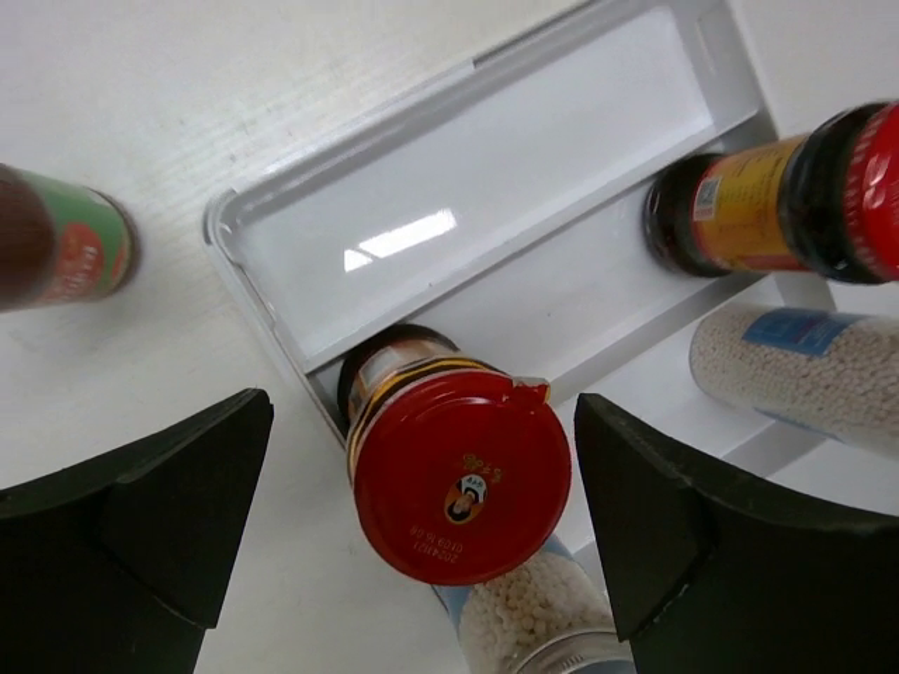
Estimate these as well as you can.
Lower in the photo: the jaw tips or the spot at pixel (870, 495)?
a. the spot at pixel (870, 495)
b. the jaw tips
a.

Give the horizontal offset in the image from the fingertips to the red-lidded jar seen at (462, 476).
1.2 cm to the right

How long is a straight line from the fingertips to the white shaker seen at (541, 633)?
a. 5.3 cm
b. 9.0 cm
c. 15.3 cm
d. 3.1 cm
b.

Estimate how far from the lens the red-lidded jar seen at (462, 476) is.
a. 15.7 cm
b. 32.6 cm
a.

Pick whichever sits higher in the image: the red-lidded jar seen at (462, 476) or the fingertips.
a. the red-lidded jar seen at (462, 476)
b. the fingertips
b.

